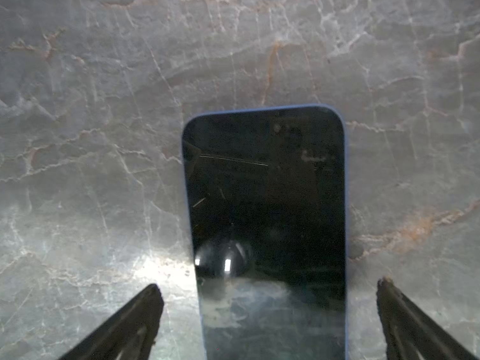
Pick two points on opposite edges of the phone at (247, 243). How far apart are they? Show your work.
Physical span ~ 7.1 cm
Edges: (191, 248), (346, 237)
Apparent span = sqrt((346 - 191)**2 + (248 - 237)**2) = 155 px
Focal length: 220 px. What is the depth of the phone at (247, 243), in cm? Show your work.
Depth = focal length * physical span / apparent span = 220 * 7.1 / 155 = 10.1 cm
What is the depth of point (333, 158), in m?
0.090
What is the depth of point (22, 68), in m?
0.106
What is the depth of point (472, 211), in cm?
9.8
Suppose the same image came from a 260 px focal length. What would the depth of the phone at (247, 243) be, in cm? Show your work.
Depth = focal length * physical span / apparent span = 260 * 7.1 / 155 = 11.9 cm
